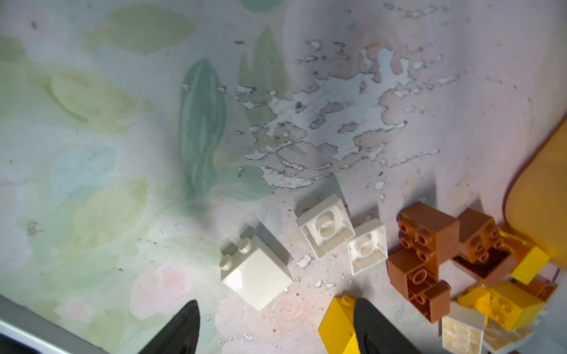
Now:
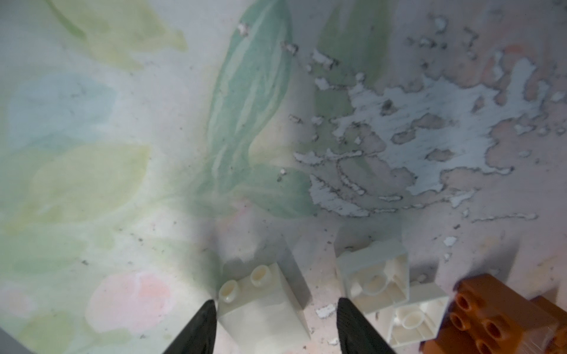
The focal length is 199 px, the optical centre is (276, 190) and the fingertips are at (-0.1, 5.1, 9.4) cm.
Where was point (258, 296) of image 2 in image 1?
[246, 259]
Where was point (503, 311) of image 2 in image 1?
[425, 224]
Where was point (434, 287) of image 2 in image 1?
[376, 221]
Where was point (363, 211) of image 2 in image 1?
[306, 181]
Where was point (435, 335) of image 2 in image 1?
[387, 256]
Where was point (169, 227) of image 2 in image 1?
[172, 229]
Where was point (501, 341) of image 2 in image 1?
[427, 244]
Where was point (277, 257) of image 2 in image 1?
[255, 230]
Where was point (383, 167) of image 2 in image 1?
[310, 146]
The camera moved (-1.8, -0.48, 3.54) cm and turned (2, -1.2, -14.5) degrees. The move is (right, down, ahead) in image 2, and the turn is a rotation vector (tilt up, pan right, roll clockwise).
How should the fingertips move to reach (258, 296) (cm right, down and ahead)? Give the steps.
In image 1: (246, 259)
Lens distortion: small
Without the rotation = (246, 259) rotated by (-2, 1.2, 14.5) degrees = (233, 257)
Parallax in y = 257 - 296 = -39 px
Pixels from centre = 257 - 190 = 67 px
Depth = (focal length × move down - pixels from centre × move ahead) / parallax = (199 × (-0.48) - 67 × 3.54) / (-39) = (-95.52 - 237.18) / (-39) = -332.7 / (-39) = 8.5 cm
Right of the camera ≈ -0.8 cm
Down from the camera ≈ 4.2 cm
Offset = (right, down, depth) - fingertips = (-0.8, 4.2, 8.5) - (-0.1, 5.1, 9.4) = (-0.7, -0.9, -0.9) cm
Would closing now pinch that exact spot? maybe
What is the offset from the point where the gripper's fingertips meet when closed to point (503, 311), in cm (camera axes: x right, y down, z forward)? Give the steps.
In image 1: (425, 224)
Lens distortion: small
Without the rotation = (425, 224) rotated by (-2, 1.2, 14.5) degrees = (419, 270)
Parallax in x = 419 - 503 = -84 px
Pixels from centre = 419 - 276 = 143 px
Depth = (focal length × move right - pixels from centre × move ahead) / parallax = (199 × (-1.8) - 143 × 3.54) / (-84) = (-358.2 - 506.22) / (-84) = -864.42 / (-84) = 10.3 cm
Right of the camera ≈ 11.8 cm
Down from the camera ≈ 5.8 cm
Offset = (right, down, depth) - fingertips = (11.8, 5.8, 10.3) - (-0.1, 5.1, 9.4) = (11.9, 0.7, 0.9) cm
Would closing now pinch that exact spot? no
